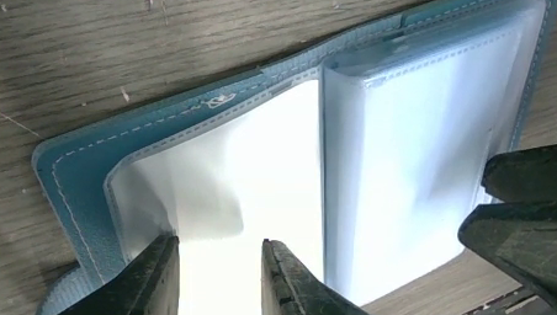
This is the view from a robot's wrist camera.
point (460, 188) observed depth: 185 mm.
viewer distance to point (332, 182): 161 mm.
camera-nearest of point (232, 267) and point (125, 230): Point (125, 230).
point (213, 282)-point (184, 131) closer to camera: Point (184, 131).
